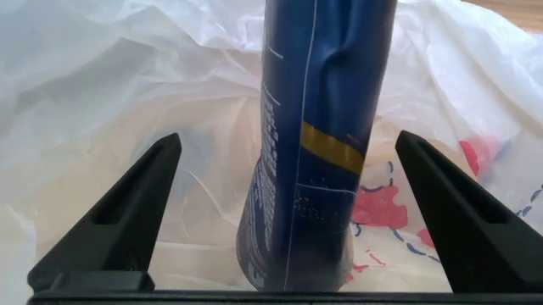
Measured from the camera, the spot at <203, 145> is 20 cm away.
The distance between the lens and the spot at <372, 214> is 19 cm.
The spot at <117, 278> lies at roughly 6 cm from the camera.
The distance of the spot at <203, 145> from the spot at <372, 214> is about 13 cm.
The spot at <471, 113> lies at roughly 16 cm from the camera.
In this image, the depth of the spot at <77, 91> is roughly 13 cm.
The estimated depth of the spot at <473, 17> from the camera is 15 cm.
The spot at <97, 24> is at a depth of 11 cm.
